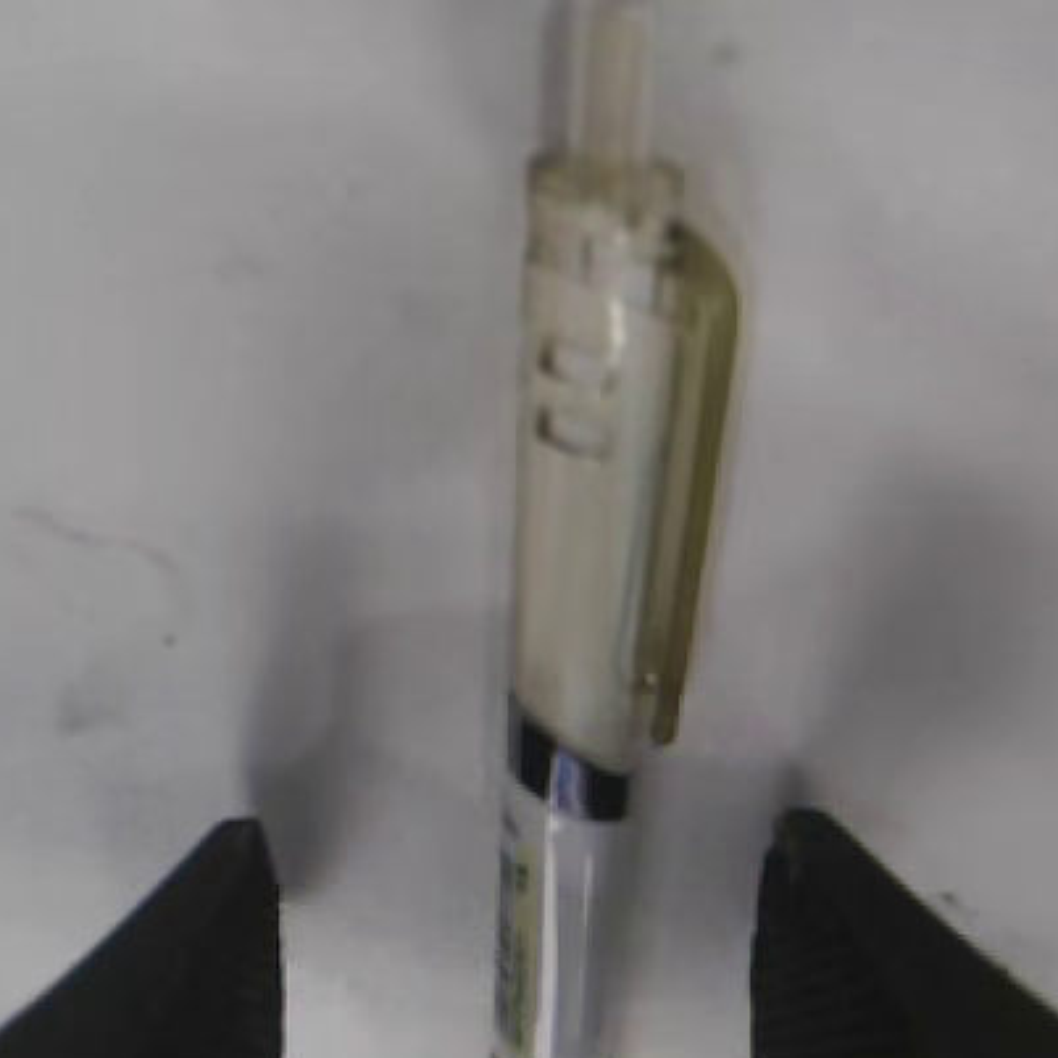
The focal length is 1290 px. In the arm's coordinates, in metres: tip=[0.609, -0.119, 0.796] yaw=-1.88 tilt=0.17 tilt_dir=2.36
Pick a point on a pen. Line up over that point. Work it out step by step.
Pen: at (630, 290)
Spot straight below the gripper: (508, 852)
Offset right in the image ≈ 0.009 m
Offset up in the image ≈ 0.055 m
Image right, in the arm's axes = (cos(yaw), sin(yaw)) = (cos(-1.88), sin(-1.88)) = (-0.304, -0.953)
Image up, in the arm's axes = (-sin(yaw), cos(yaw)) = (0.953, -0.304)
Move = offset right × image right + offset up × image up = 0.009 × (-0.304, -0.953) + 0.055 × (0.953, -0.304) = (0.050, -0.025) m
Target = tip + move = (0.609, -0.119) + (0.050, -0.025) = (0.659, -0.144) m
Length of the move = √(0.050² + (-0.025)²) = 0.056 m
Lined up already (within 0.02 m)? 0.056 ≥ 0.02, so no
